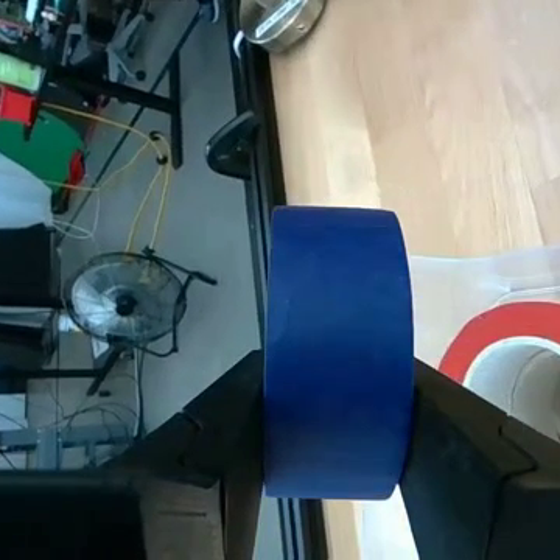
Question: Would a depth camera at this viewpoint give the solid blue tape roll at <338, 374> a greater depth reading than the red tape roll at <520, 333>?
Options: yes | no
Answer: no

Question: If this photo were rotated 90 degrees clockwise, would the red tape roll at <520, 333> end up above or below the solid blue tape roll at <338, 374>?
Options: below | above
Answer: below

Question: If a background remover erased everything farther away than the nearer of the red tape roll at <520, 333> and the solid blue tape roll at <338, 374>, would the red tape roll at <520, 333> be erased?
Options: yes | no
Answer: yes

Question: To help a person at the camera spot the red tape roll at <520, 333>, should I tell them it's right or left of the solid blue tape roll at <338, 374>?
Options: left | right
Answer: right

